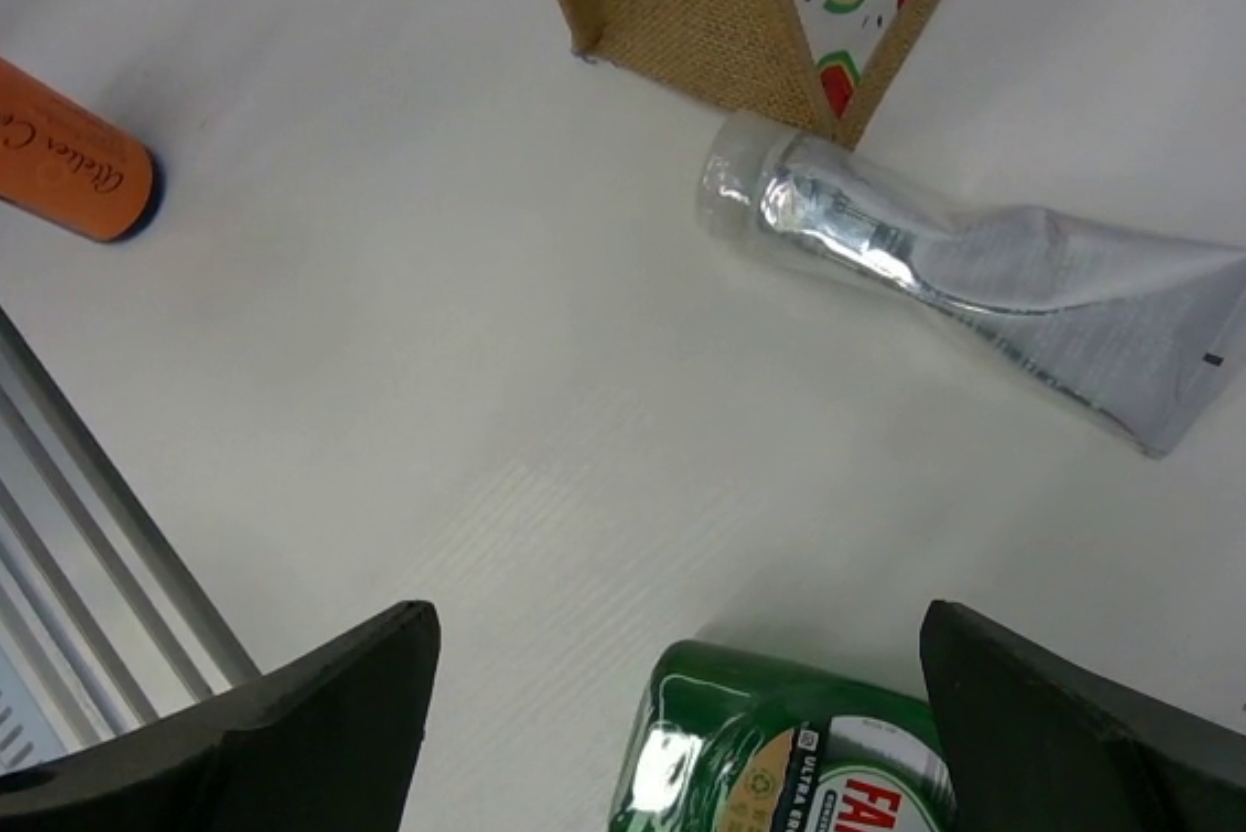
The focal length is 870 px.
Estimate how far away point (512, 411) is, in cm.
37.2
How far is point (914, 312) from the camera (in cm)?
33.7
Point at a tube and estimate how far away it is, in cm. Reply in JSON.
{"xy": [1125, 318], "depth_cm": 29.2}
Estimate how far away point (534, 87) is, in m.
0.386
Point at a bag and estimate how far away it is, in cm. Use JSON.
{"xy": [792, 47], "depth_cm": 30.7}
